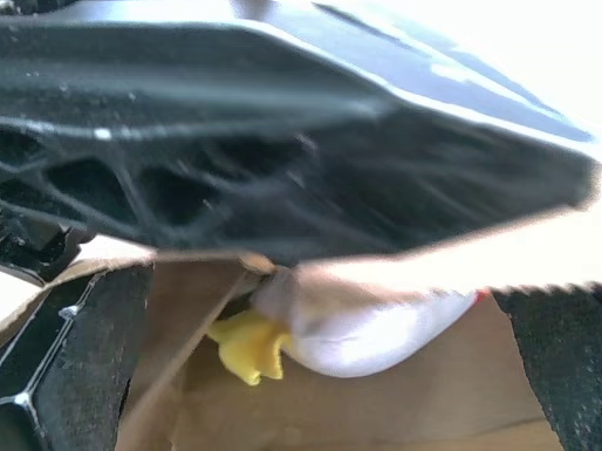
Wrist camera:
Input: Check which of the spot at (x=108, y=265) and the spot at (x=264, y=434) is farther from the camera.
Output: Checking the spot at (x=108, y=265) against the spot at (x=264, y=434), the farther from the camera turns out to be the spot at (x=264, y=434).
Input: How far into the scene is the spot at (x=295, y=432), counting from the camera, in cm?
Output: The distance from the camera to the spot at (x=295, y=432) is 19.7 cm.
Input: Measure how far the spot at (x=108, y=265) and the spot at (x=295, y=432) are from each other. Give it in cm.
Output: In the real scene, the spot at (x=108, y=265) and the spot at (x=295, y=432) are separated by 14.7 cm, point to point.
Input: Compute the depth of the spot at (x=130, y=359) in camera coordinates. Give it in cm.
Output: Relative to the camera, the spot at (x=130, y=359) sits at a depth of 8.2 cm.
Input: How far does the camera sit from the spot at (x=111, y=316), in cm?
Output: The distance from the camera to the spot at (x=111, y=316) is 7.5 cm.
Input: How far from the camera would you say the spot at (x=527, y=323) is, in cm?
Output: Along the camera's viewing axis, the spot at (x=527, y=323) is 8.8 cm out.
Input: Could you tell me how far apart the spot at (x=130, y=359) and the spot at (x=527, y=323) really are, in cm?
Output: The vector from the spot at (x=130, y=359) to the spot at (x=527, y=323) has a length of 7.3 cm.
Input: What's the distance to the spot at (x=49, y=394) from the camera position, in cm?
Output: The distance between the camera and the spot at (x=49, y=394) comes out to 6.0 cm.
